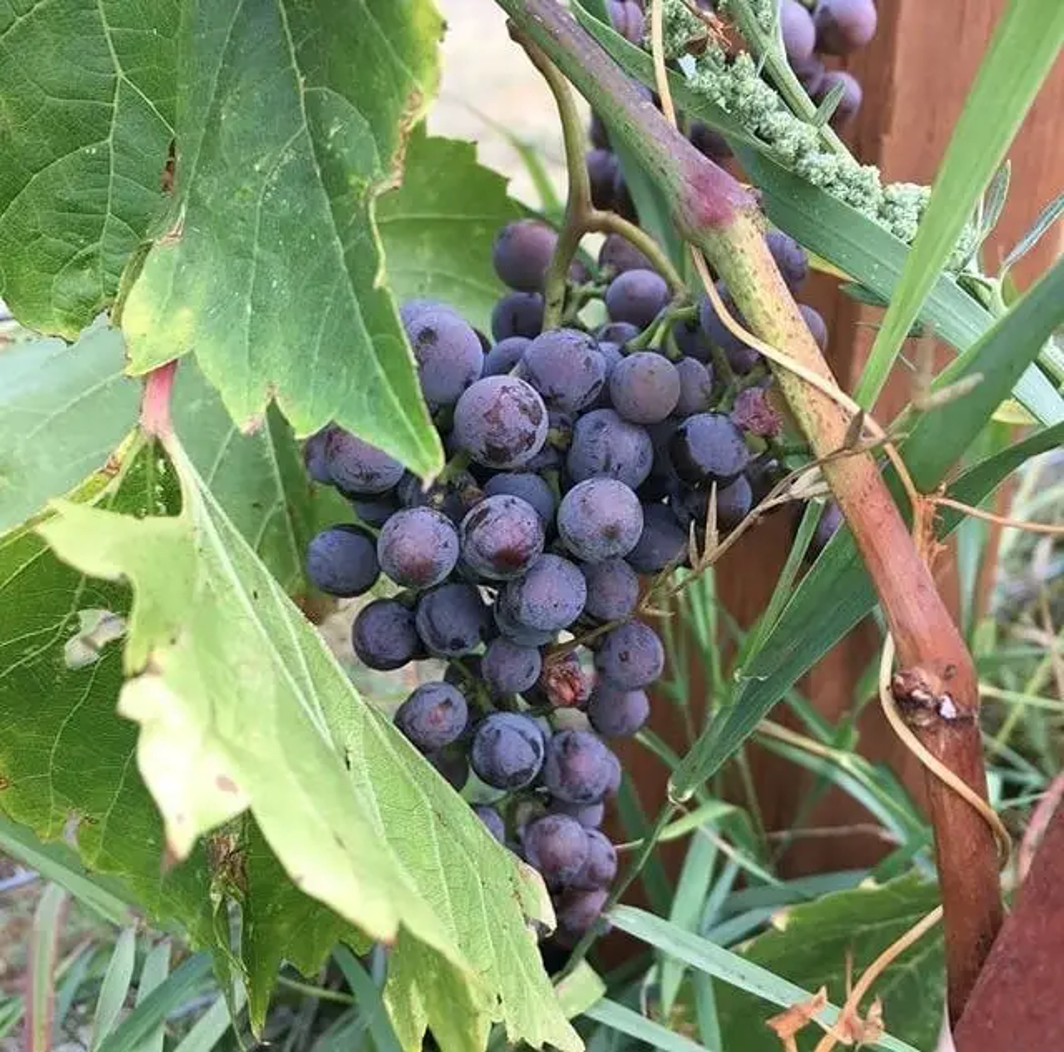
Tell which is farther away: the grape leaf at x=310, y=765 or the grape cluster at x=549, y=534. The grape cluster.
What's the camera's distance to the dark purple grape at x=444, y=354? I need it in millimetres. 273 mm.
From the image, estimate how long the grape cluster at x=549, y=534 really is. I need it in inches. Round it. 4 in.
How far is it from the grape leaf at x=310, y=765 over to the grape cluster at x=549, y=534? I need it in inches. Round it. 3 in.
